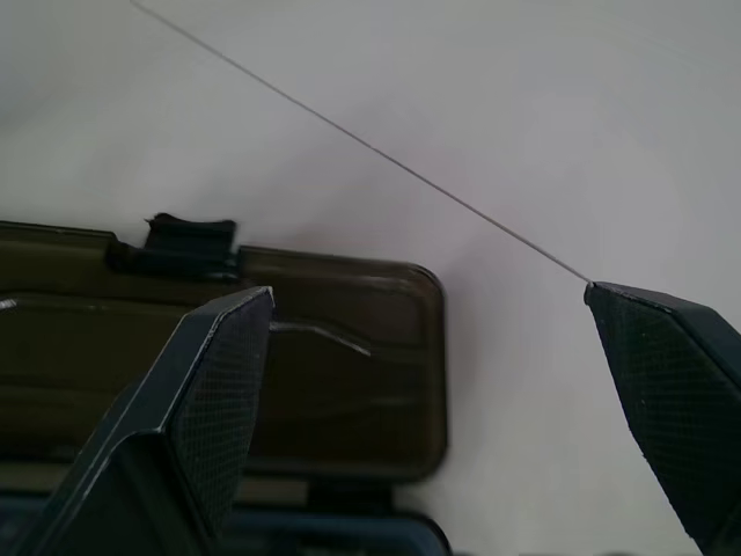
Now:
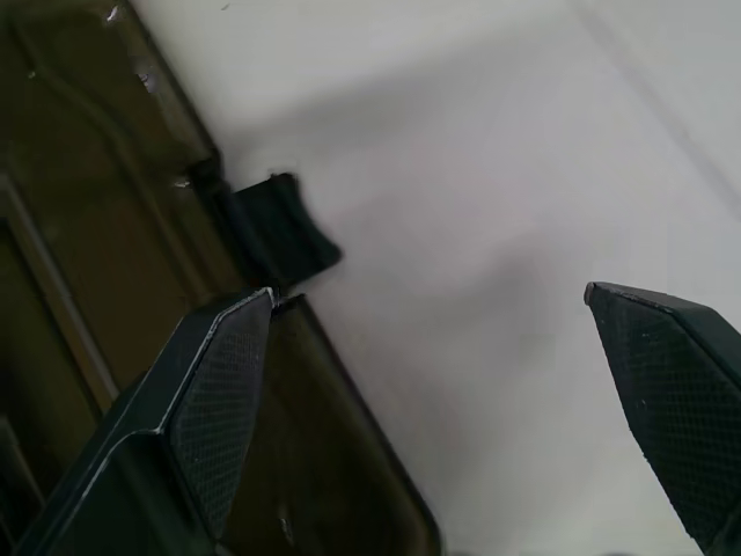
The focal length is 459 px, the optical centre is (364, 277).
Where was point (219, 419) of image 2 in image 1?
on the gripper
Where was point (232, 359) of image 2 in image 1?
on the gripper
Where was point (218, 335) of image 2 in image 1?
on the gripper
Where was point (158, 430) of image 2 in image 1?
on the gripper
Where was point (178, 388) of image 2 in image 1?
on the gripper
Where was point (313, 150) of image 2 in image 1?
hidden
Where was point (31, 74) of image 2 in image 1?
out of view
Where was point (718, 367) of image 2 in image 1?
on the gripper
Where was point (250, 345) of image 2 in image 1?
on the gripper
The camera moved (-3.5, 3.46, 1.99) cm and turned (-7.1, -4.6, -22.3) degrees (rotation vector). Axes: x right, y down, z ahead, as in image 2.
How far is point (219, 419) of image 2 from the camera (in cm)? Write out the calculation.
In image 1: it moves with the camera, so can't triangulate
Depth by eye ~ 7.1 cm
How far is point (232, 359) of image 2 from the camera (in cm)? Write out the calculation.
In image 1: it moves with the camera, so can't triangulate
Depth by eye ~ 7.7 cm
